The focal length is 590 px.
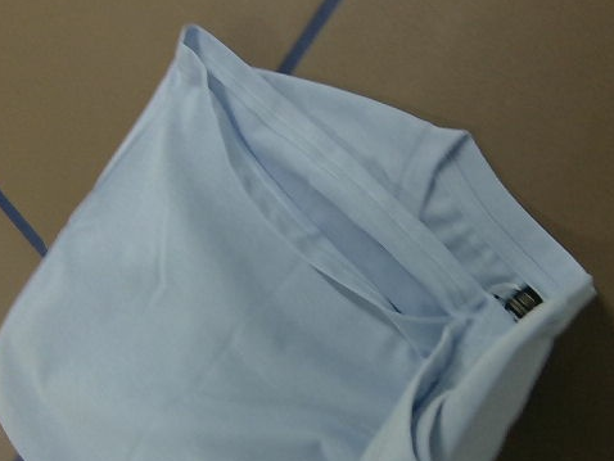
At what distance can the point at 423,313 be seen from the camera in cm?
24.5

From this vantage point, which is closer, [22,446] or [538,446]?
[538,446]

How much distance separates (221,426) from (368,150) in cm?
14.5

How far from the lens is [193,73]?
1.175 feet

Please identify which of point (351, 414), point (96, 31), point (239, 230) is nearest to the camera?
point (351, 414)

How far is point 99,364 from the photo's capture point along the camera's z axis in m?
0.314

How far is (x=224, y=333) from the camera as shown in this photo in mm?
280

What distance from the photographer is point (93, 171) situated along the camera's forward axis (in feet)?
1.381

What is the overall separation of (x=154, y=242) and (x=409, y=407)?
15.8 centimetres

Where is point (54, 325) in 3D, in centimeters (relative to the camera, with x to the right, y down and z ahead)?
(-14.2, 5.4, 33.6)

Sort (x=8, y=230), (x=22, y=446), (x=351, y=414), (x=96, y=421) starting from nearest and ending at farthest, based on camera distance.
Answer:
(x=351, y=414) → (x=96, y=421) → (x=22, y=446) → (x=8, y=230)

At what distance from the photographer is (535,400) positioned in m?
0.292

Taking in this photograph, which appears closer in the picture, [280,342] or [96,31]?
[280,342]

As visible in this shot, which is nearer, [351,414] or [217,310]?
[351,414]

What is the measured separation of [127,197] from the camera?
1.092 ft

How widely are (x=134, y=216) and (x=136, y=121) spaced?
0.352 feet

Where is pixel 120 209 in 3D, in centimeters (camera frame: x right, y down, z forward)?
(-10.4, -1.1, 33.4)

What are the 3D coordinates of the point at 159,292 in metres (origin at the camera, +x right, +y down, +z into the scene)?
(-0.074, 0.031, 0.299)

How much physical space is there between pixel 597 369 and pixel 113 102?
341 mm

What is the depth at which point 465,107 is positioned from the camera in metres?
0.314

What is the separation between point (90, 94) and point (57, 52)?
50 mm

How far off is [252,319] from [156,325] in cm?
5.6

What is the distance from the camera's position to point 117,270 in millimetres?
319
